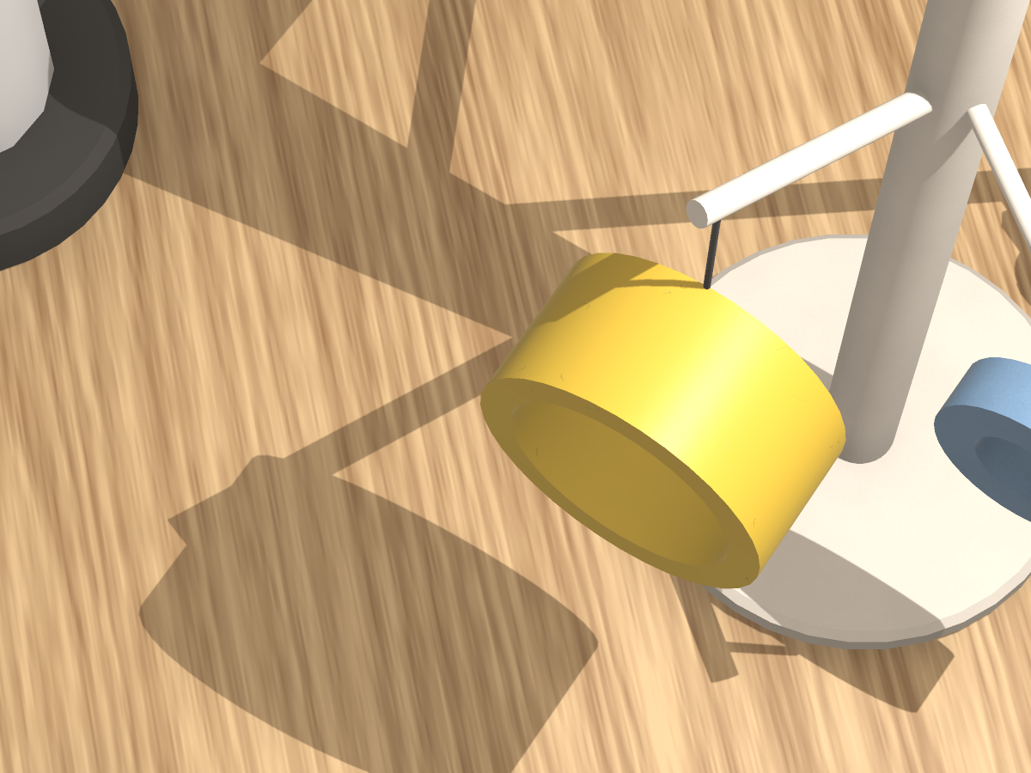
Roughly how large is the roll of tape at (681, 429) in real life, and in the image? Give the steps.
Physical span ≈ 9.6 cm
Edge pixels: (531, 323), (800, 513)
Span in pixels = √((800 - 531)² + (513 - 323)²) = 329 px
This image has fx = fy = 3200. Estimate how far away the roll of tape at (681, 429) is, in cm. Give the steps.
Distance = focal length · physical span / span in pixels = 3200 · 9.6 / 329 = 93.4 cm
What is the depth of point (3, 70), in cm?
112.0
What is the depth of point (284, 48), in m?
1.221
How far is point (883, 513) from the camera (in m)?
1.132
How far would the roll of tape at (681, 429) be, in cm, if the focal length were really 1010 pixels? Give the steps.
Distance = focal length · physical span / span in pixels = 1010 · 9.6 / 329 = 29.5 cm
